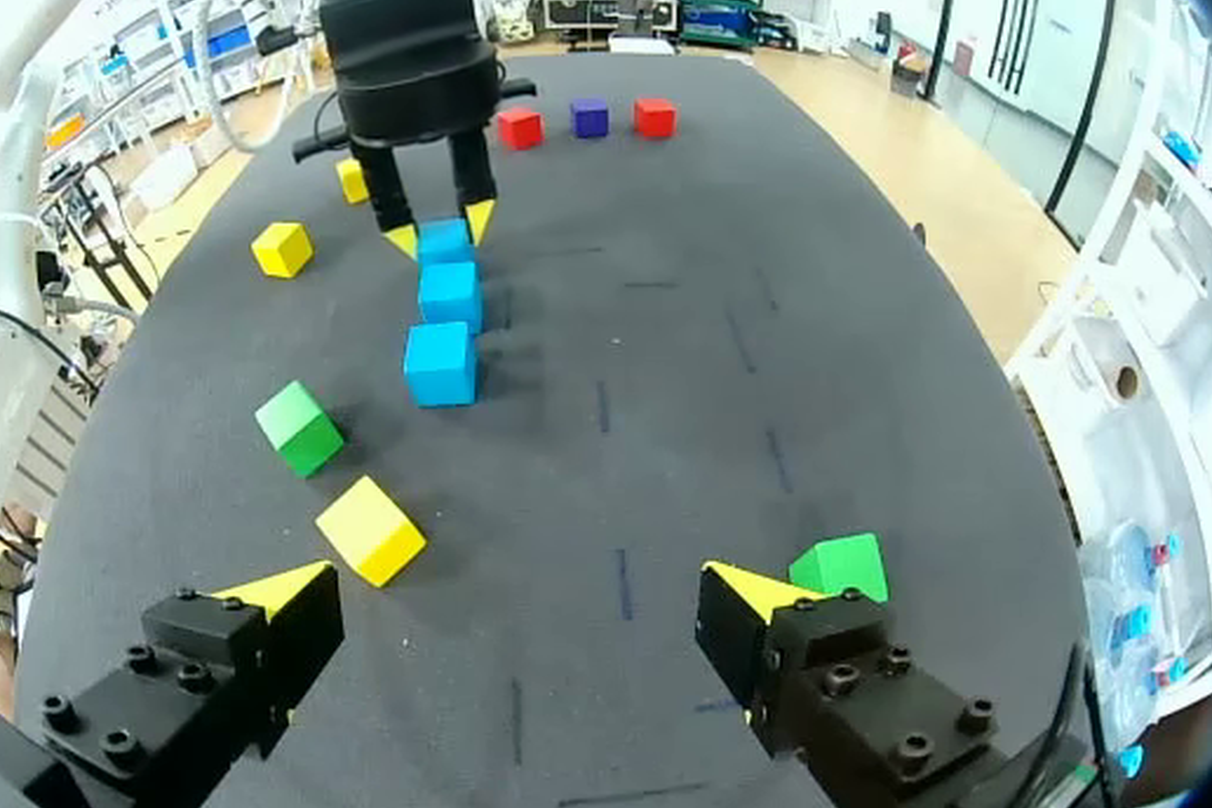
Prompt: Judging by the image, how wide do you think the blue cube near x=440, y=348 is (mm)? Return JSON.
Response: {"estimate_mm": 34}

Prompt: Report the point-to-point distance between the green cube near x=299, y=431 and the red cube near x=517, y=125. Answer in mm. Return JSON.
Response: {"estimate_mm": 328}

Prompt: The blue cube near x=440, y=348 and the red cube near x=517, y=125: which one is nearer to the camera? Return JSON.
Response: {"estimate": "blue cube"}

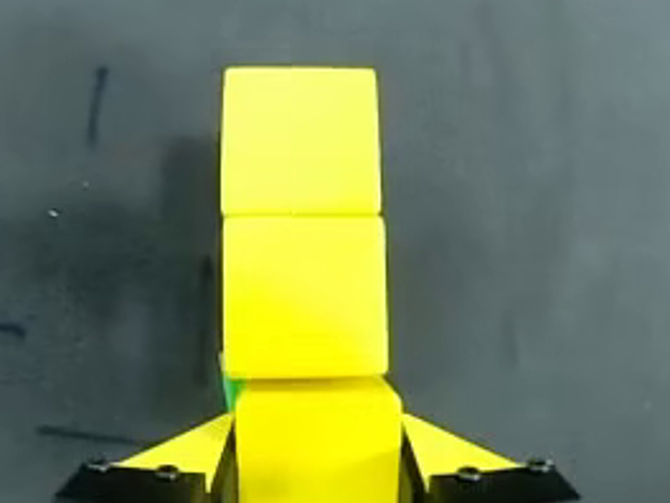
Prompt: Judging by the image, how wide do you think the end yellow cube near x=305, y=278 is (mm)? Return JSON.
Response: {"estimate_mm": 29}

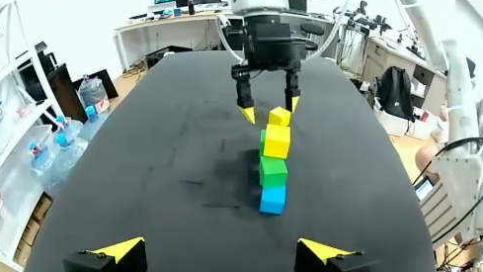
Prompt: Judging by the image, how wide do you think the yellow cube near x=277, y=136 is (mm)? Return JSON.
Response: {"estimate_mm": 31}

